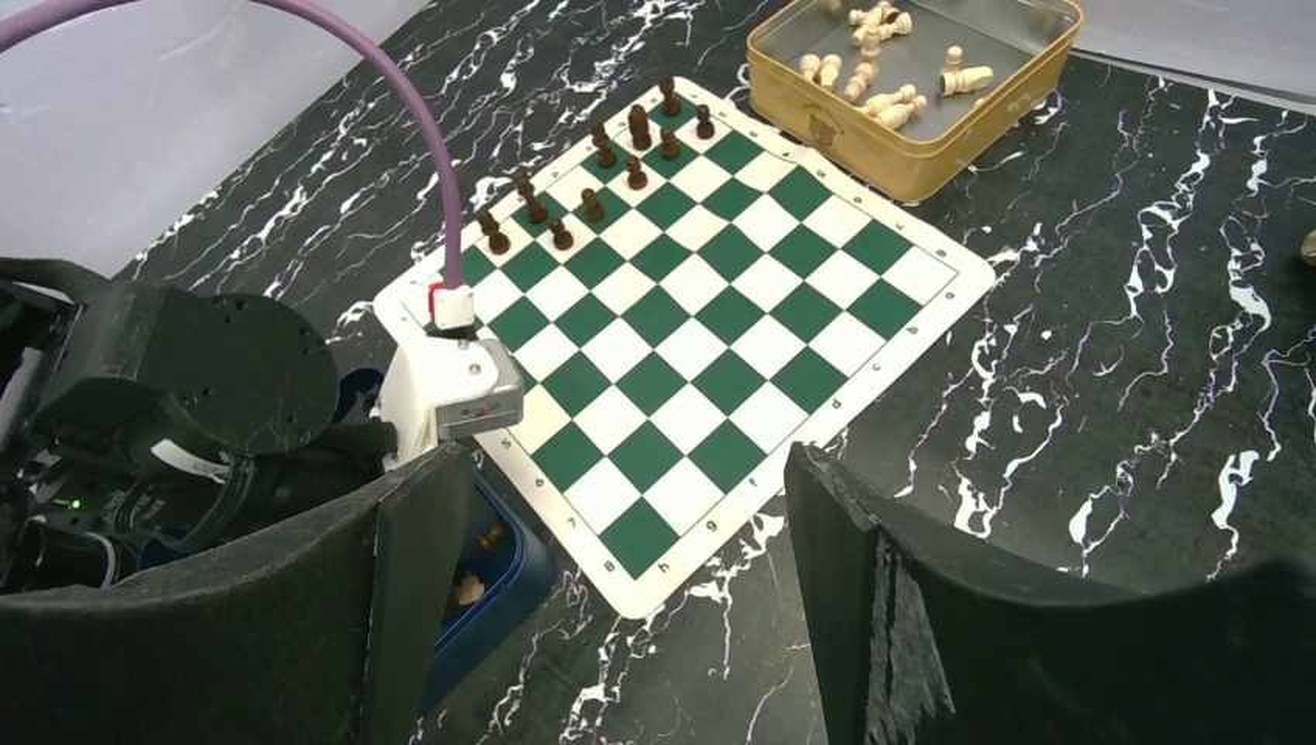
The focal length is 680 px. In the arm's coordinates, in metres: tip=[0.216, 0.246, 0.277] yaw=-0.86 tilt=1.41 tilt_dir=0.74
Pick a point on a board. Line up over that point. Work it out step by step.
Board: pixel (737, 306)
Going straight down, the gripper lands at: (735, 646)
Error right in the image ~ 0.019 m
Error up in the image ~ 0.223 m
Image right, in the arm's axes = (cos(yaw), sin(yaw)) = (cos(-0.86), sin(-0.86)) = (0.652, -0.758)
Image up, in the arm's axes = (-sin(yaw), cos(yaw)) = (0.758, 0.652)
Move = error right * image right + error up * image up = 0.019 * (0.652, -0.758) + 0.223 * (0.758, 0.652) = (0.181, 0.131) m
Goal = tip + move = (0.216, 0.246) + (0.181, 0.131) = (0.397, 0.377) m
Distance to move = sqrt(0.181**2 + 0.131**2) = 0.223 m
Lined up already (within 0.02 m)? 0.223 >= 0.02, so no
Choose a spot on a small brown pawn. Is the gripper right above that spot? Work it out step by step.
Small brown pawn: pixel (637, 179)
Going straight down, the gripper lands at: (735, 646)
Error right in the image ~ -0.051 m
Error up in the image ~ 0.350 m
Image right, in the arm's axes = (cos(yaw), sin(yaw)) = (cos(-0.86), sin(-0.86)) = (0.652, -0.758)
Image up, in the arm's axes = (-sin(yaw), cos(yaw)) = (0.758, 0.652)
Move = error right * image right + error up * image up = -0.051 * (0.652, -0.758) + 0.350 * (0.758, 0.652) = (0.232, 0.267) m
Goal = tip + move = (0.216, 0.246) + (0.232, 0.267) = (0.448, 0.513) m
Distance to move = sqrt(0.232**2 + 0.267**2) = 0.354 m
Lined up (within 0.02 m)? 0.354 >= 0.02, so no
